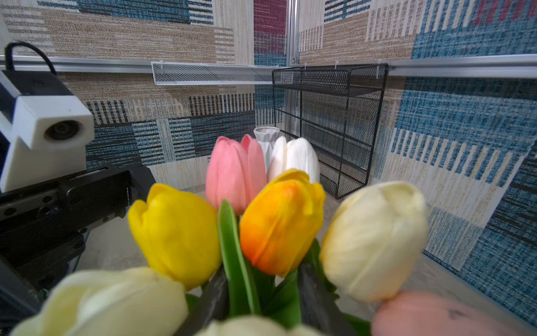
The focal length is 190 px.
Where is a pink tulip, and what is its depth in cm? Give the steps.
Position in the image: (235, 182)
Opposite edges: (232, 140), (238, 214)
Apparent size = sqrt((238 - 232)**2 + (214 - 140)**2) = 74 px
True size ~ 3.8 cm
Distance from the camera = focal length * true size / apparent size = 190 * 3.8 / 74 = 9.8 cm
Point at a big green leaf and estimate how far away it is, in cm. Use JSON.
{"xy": [243, 293], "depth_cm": 7.9}
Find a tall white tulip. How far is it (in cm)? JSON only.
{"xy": [293, 154], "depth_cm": 11.7}
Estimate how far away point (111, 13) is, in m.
0.481
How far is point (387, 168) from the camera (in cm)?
52.0
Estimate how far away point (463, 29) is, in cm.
34.3
